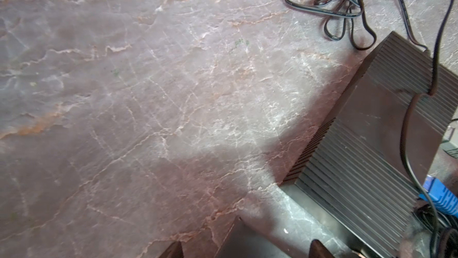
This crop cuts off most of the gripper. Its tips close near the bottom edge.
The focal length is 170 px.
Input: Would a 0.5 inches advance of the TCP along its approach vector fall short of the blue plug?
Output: Yes
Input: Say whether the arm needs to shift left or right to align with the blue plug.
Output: Right
